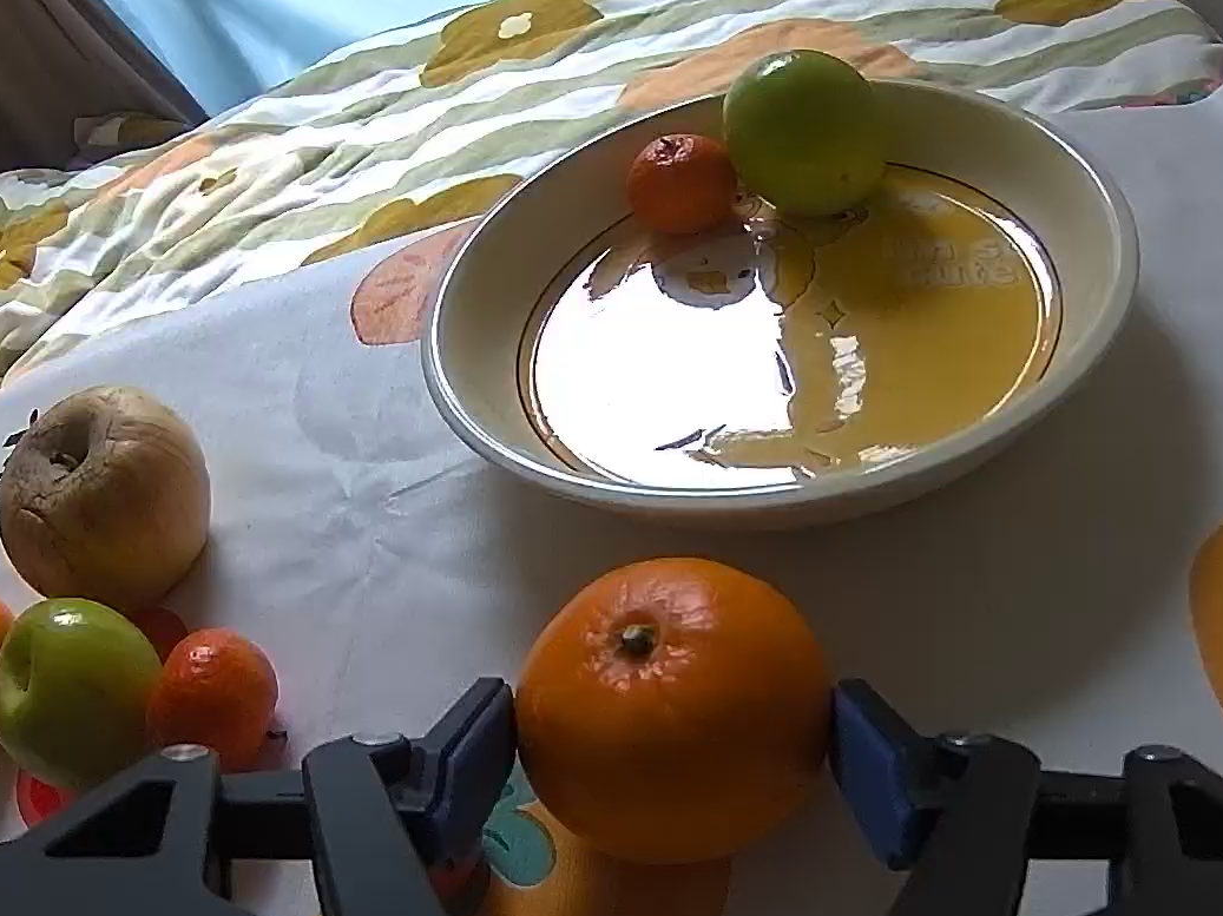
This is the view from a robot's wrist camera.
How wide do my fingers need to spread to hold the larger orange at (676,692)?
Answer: Roughly 47 mm.
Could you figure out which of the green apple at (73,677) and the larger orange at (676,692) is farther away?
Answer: The green apple.
